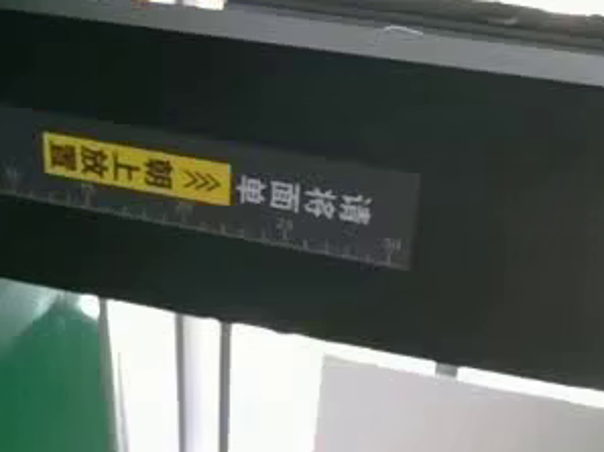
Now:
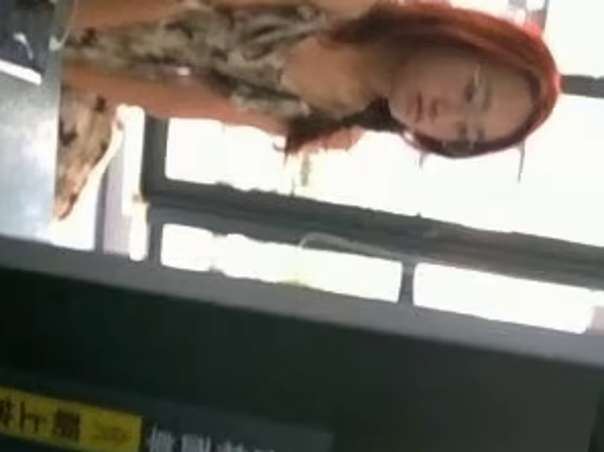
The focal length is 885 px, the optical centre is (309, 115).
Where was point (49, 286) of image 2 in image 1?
[136, 38]
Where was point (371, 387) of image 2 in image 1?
[459, 129]
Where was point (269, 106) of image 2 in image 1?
out of view
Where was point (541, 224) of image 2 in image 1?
out of view
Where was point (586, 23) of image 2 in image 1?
out of view
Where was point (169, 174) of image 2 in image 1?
out of view
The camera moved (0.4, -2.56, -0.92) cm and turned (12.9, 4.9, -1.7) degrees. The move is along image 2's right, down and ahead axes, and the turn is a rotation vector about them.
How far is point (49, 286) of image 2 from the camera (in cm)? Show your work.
Same point in image 1: (136, 38)
Lens distortion: small
With the camera's turn undone = (136, 38) rotated by (-12.9, -4.9, 1.7) degrees = (54, 232)
Shift in y = 232 − 286 = -54 px
Pixels from centre = 232 − 115 = 117 px
Depth = (focal length × move down − pixels from centre × move ahead) / shift = (885 × (-2.56) − 117 × (-0.92)) / (-54) = (-2265.6 − (-107.64)) / (-54) = -2157.96 / (-54) = 40.0 cm
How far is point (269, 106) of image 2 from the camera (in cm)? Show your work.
Same point in image 1: out of view, so can't triangulate
Estimated depth ≈ 137.4 cm
